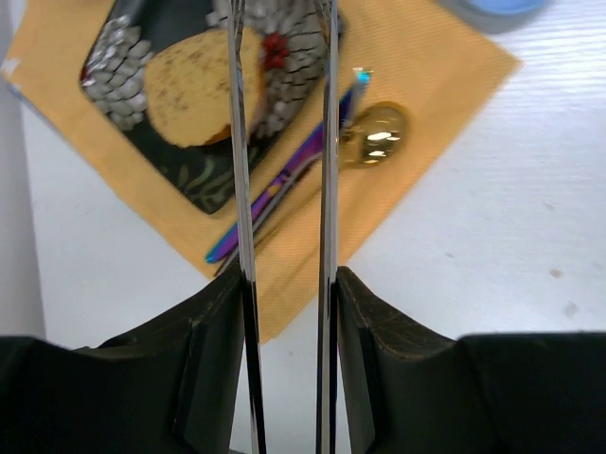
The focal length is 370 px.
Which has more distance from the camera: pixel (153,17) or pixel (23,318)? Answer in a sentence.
Pixel (23,318) is further.
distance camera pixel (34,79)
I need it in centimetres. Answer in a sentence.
The camera is 39.3 cm from pixel (34,79).
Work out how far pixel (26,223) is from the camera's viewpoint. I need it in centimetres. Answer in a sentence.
I'd say 44.3 cm.
